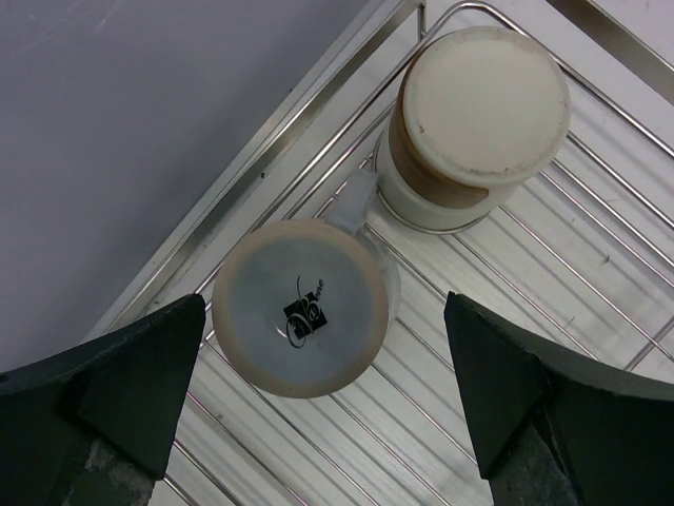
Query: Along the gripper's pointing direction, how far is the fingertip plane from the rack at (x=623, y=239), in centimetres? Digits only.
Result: 9.7
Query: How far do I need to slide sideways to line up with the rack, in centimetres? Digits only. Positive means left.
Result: -18.6
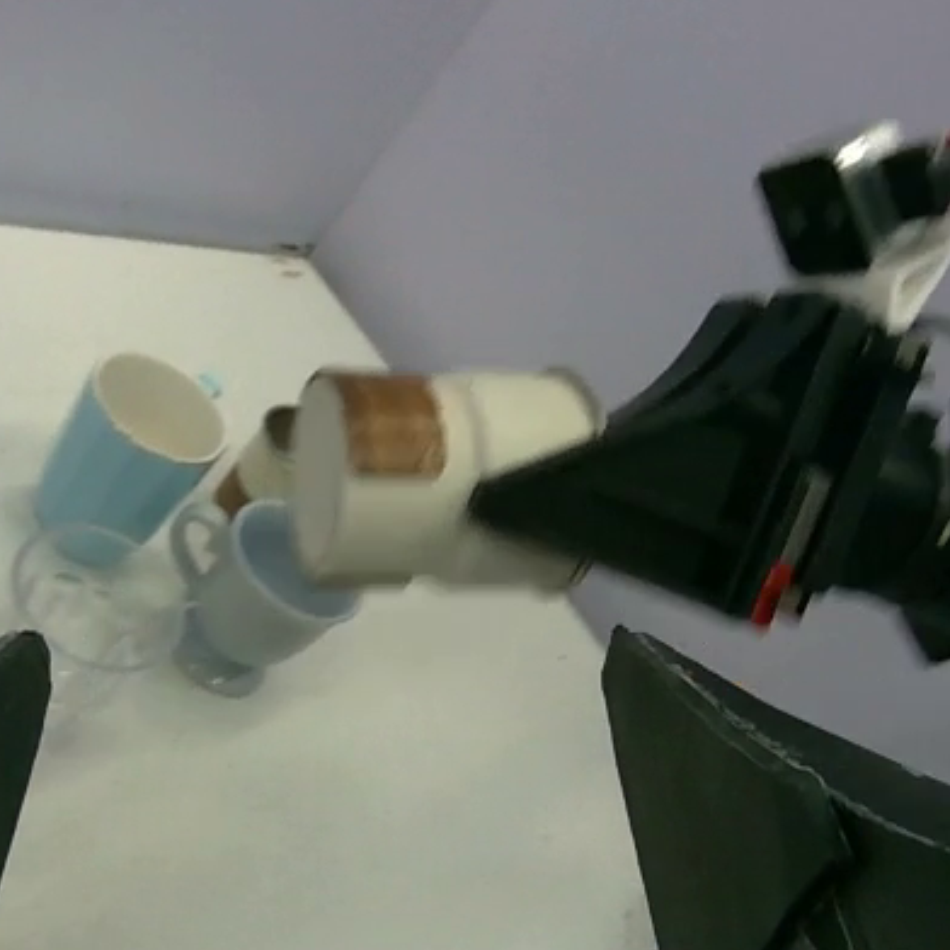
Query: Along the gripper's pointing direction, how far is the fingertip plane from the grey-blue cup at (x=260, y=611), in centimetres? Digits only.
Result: 22.5
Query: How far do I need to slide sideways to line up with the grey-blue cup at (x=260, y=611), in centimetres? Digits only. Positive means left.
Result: 4.8
